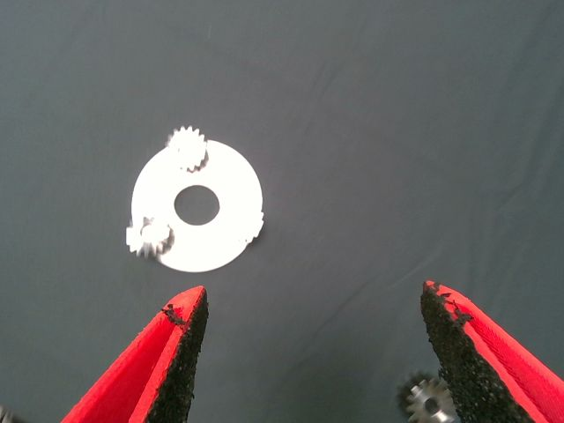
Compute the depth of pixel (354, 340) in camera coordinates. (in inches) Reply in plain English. From the lens, pixel (354, 340) is about 14.6 in away.
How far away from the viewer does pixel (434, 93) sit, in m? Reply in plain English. Pixel (434, 93) is at a depth of 0.428 m.
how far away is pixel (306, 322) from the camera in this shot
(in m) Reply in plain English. Pixel (306, 322) lies at roughly 0.370 m from the camera.
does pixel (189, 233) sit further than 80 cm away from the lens no
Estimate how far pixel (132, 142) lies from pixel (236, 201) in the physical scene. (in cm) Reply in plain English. Pixel (236, 201) and pixel (132, 142) sit about 13.4 cm from each other.
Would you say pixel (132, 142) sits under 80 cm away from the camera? yes
